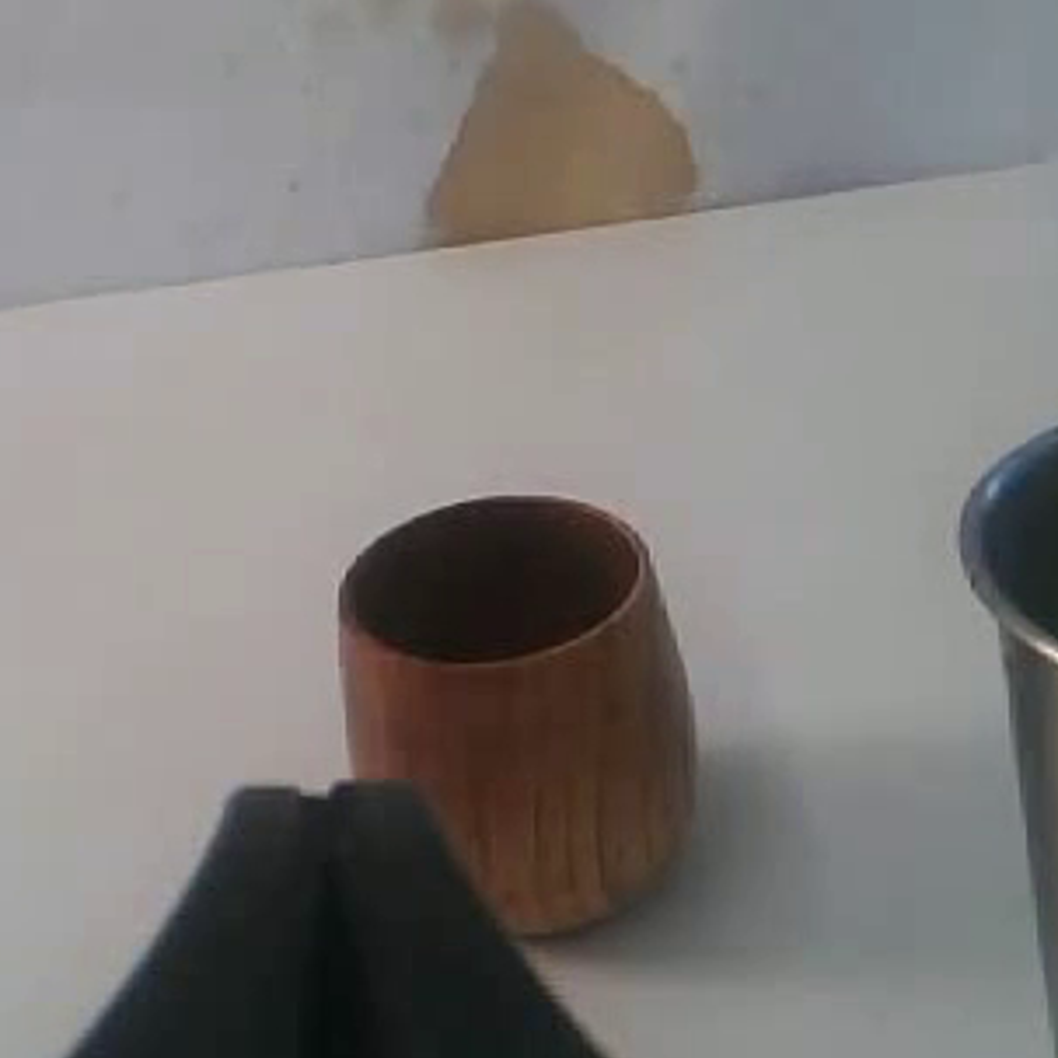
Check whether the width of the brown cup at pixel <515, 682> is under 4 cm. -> No.
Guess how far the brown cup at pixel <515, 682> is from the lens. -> The camera is 32.0 cm from the brown cup at pixel <515, 682>.
